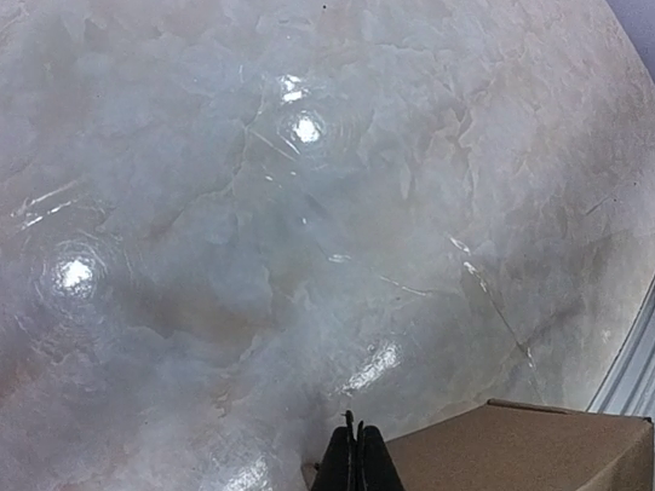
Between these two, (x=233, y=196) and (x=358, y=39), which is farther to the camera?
(x=358, y=39)

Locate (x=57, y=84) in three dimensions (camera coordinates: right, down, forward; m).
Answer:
(-0.122, -0.071, 0.156)

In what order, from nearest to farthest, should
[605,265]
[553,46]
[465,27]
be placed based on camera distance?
[465,27], [605,265], [553,46]

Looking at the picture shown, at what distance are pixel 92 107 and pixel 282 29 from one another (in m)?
0.104

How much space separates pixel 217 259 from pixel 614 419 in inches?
7.12

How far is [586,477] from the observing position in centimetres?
10.6

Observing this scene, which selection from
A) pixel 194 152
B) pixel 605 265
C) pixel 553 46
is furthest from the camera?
pixel 553 46

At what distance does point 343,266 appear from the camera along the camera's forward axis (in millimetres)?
196

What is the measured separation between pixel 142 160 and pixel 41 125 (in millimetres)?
50

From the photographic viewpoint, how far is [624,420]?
5.29 inches

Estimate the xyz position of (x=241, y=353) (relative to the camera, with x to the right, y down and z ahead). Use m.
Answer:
(-0.036, 0.045, 0.172)

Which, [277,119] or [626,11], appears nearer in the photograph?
[277,119]

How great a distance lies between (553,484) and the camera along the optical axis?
0.110 m

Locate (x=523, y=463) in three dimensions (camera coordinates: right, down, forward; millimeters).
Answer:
(71, 81, 132)

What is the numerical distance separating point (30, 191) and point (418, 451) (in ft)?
0.652

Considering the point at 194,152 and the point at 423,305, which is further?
the point at 423,305

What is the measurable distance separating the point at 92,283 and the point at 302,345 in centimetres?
9.2

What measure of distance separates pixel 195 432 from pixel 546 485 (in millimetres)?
133

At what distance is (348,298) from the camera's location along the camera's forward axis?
0.194 meters

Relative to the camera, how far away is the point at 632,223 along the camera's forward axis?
0.307 m

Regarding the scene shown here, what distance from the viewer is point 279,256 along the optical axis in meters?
0.185

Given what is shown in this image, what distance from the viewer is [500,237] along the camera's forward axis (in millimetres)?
237

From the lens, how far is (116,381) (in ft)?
0.494
